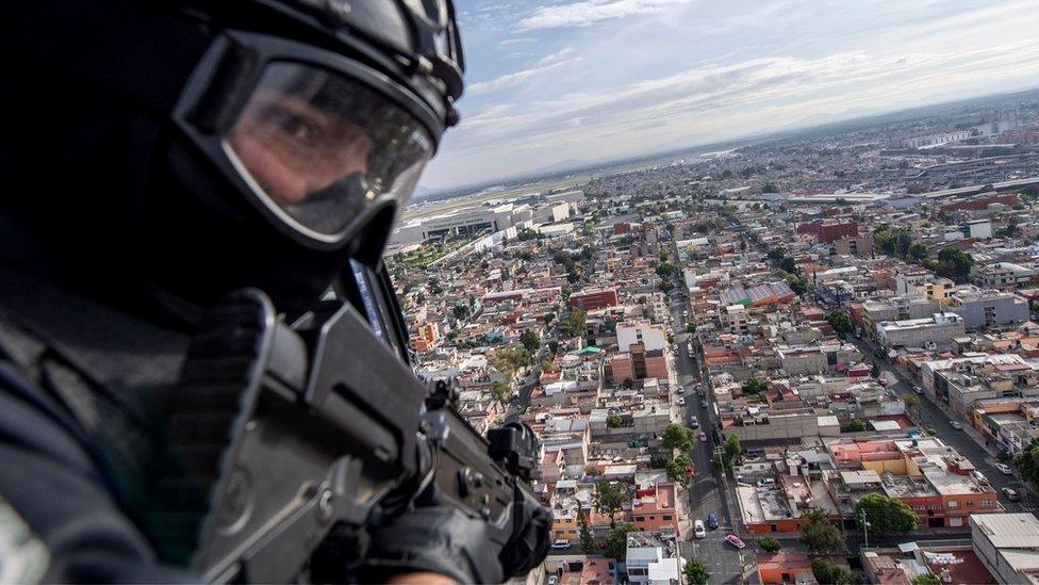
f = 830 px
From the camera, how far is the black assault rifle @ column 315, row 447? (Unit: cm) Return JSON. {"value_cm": 67.5}
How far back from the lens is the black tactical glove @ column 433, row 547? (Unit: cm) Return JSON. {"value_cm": 75.6}
